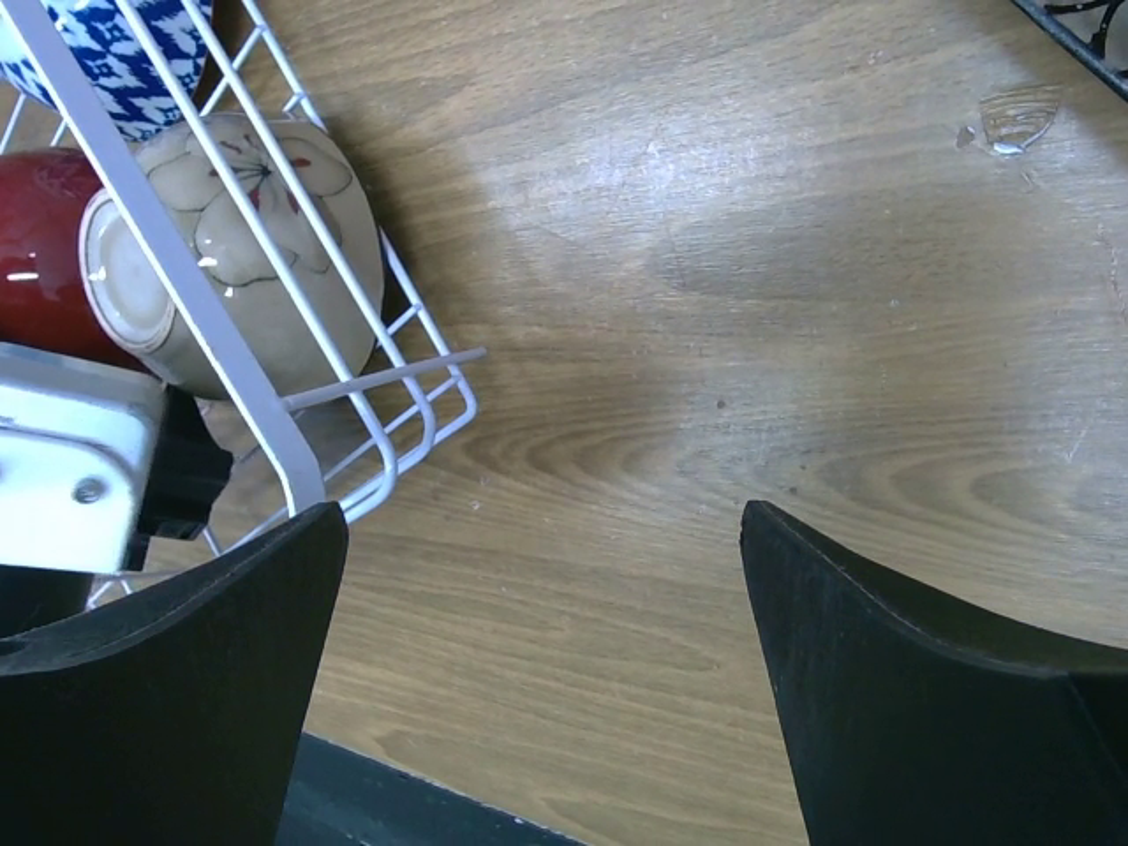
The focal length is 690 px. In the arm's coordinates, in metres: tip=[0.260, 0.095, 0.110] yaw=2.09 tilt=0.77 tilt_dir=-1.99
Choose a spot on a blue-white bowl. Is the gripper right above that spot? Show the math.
Blue-white bowl: pixel (96, 30)
Spot straight below the gripper: (695, 416)
Error right in the picture ≈ -0.199 m
Error up in the picture ≈ 0.130 m
Picture right, in the arm's axes = (cos(yaw), sin(yaw)) = (cos(2.09), sin(2.09)) = (-0.496, 0.868)
Picture up, in the arm's axes = (-sin(yaw), cos(yaw)) = (-0.868, -0.496)
Move = error right · picture right + error up · picture up = -0.199 · (-0.496, 0.868) + 0.130 · (-0.868, -0.496) = (-0.014, -0.237) m
Target = tip + move = (0.260, 0.095) + (-0.014, -0.237) = (0.246, -0.142) m
Distance to move = √((-0.014)² + (-0.237)²) = 0.237 m
Lined up (within 0.02 m)? 0.237 ≥ 0.02, so no
